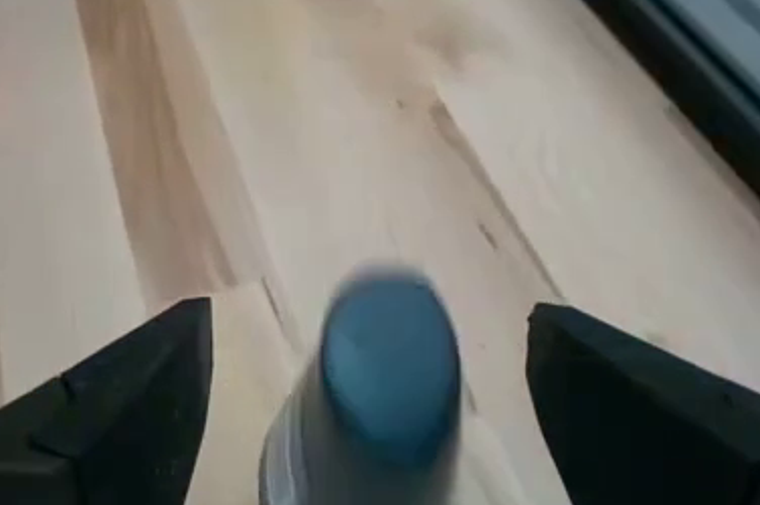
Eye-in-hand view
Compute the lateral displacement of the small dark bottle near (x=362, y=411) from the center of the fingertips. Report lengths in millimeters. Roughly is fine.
left 4 millimeters
